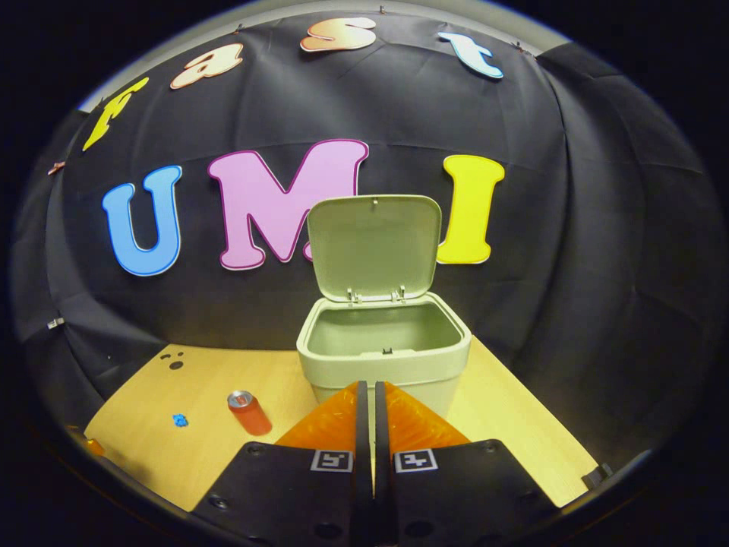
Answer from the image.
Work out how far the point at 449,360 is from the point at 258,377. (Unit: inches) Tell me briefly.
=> Close to 21.0 in.
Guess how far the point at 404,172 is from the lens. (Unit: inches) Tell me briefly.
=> Estimated at 18.4 in.
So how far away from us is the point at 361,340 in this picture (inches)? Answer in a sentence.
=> Its depth is about 16.4 in.
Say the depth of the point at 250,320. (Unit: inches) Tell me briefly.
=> 23.5 in or so.
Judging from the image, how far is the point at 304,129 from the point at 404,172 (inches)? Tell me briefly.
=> Just about 9.3 in.
